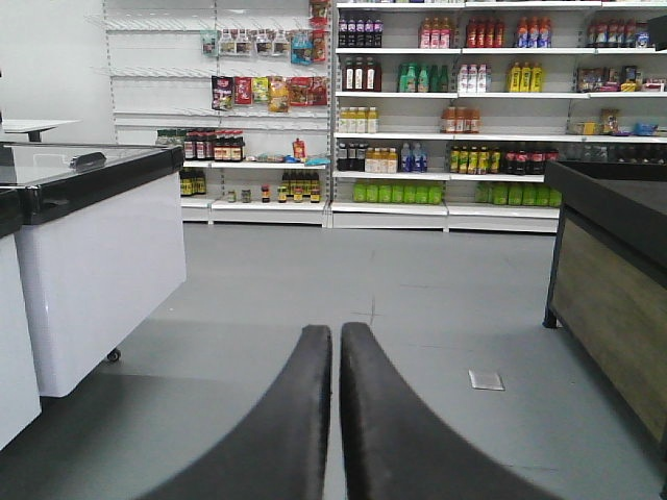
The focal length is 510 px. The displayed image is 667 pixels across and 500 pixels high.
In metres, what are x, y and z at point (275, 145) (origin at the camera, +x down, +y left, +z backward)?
(-0.707, 0.436, -4.135)

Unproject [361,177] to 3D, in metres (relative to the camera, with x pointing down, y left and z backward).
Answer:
(-0.419, -0.232, -3.860)

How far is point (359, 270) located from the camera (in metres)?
3.014

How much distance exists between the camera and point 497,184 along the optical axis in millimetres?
3893

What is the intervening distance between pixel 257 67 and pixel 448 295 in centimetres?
239.5

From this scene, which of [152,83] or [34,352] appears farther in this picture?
[152,83]

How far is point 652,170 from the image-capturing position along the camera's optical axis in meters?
2.087

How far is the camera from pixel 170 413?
1.682 metres

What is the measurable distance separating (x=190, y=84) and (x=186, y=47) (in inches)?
10.89

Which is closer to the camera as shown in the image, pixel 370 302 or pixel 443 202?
pixel 370 302

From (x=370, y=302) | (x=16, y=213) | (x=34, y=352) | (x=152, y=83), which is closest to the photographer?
(x=16, y=213)

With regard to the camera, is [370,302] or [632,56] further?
[632,56]

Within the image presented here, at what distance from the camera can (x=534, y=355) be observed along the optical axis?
2077 millimetres

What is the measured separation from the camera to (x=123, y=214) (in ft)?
4.774

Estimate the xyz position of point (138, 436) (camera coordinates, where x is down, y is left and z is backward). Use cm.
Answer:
(61.6, 57.8, -157.2)

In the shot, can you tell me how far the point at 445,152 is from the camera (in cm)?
399.0

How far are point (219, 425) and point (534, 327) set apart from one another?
145.3 cm

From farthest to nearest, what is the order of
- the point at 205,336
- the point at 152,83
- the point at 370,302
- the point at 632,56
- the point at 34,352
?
the point at 152,83 > the point at 632,56 > the point at 370,302 > the point at 205,336 > the point at 34,352

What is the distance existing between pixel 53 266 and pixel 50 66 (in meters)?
3.667

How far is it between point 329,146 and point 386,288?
1687mm

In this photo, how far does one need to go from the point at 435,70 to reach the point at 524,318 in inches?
83.85

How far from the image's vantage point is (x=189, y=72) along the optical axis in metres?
4.045

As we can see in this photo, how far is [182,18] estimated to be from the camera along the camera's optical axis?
12.930 feet
